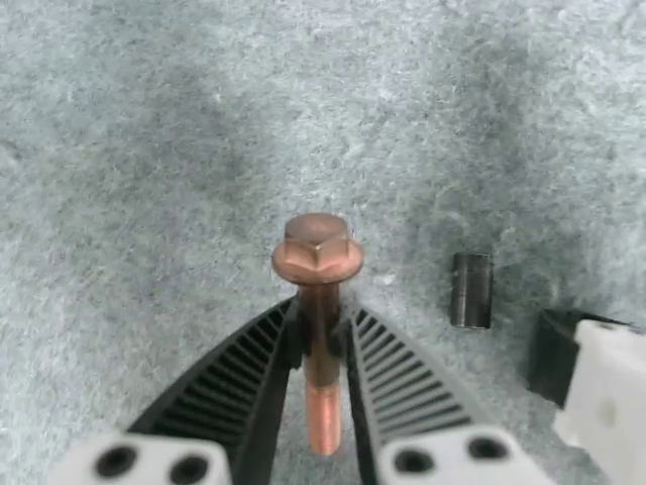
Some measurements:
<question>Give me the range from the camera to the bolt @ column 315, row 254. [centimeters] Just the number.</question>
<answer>10.9</answer>
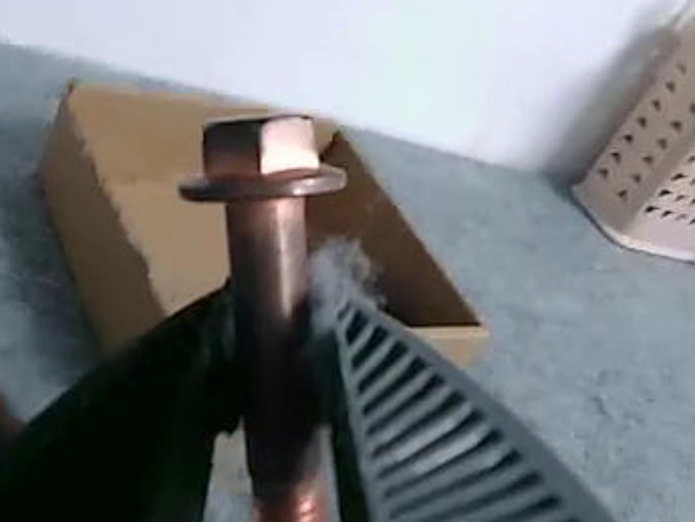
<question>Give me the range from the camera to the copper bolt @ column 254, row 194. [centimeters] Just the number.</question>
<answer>11.1</answer>
